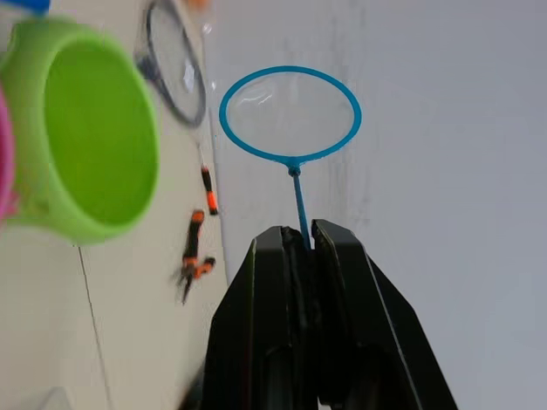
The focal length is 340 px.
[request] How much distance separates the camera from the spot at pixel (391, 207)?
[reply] 603 mm.
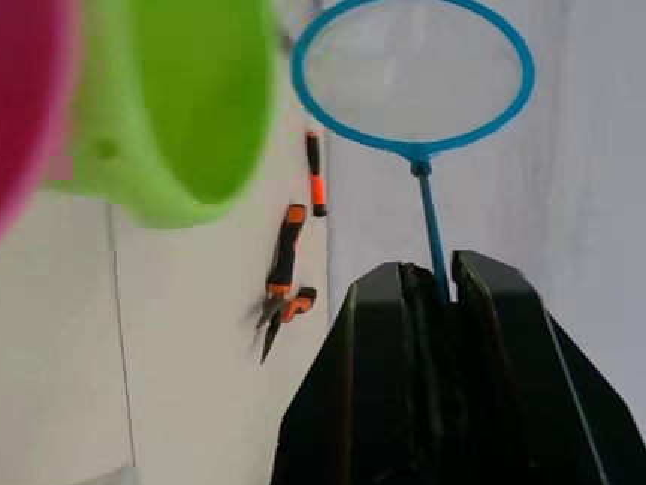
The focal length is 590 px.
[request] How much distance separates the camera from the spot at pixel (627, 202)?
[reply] 551 mm.
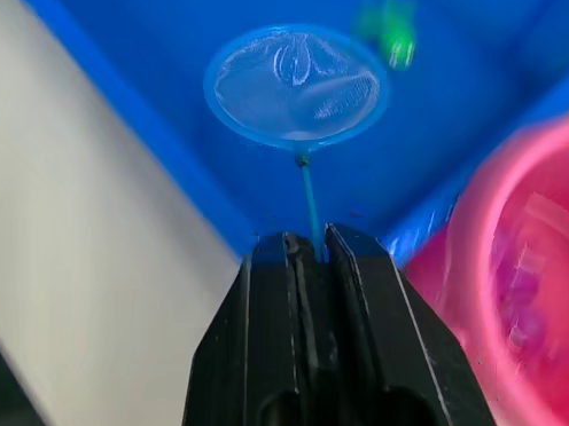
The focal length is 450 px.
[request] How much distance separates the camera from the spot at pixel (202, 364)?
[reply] 65 mm.
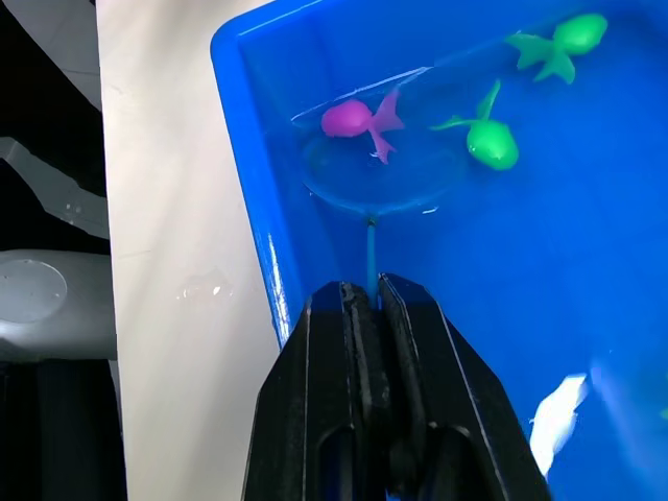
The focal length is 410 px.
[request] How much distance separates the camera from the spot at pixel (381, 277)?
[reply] 90 mm.
